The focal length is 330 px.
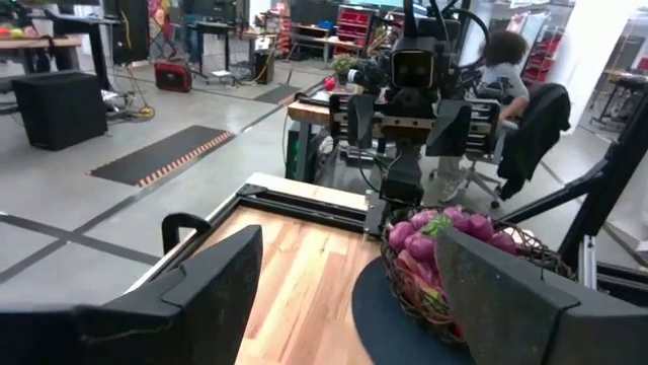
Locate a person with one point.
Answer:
[506, 61]

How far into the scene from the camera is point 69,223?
6.501ft

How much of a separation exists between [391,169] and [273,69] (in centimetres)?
564.4

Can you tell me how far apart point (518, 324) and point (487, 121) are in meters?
0.334

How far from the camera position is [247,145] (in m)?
3.449

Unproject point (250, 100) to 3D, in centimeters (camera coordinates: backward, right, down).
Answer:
(-506.9, -116.8, -130.2)

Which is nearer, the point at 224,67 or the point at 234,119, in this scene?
the point at 234,119

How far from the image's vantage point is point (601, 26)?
3.609m

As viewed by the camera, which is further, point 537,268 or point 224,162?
point 224,162

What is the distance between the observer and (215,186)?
262.3cm

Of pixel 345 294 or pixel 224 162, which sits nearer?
pixel 345 294

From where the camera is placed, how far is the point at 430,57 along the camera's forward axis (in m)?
0.392

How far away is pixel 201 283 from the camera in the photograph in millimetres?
66

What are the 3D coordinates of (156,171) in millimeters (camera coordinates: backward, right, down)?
(-2722, -1416, -110)

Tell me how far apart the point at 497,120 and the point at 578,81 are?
4.631 meters

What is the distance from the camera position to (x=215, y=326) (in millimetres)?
70

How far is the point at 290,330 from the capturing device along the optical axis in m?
0.498

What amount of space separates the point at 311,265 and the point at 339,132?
0.964 feet
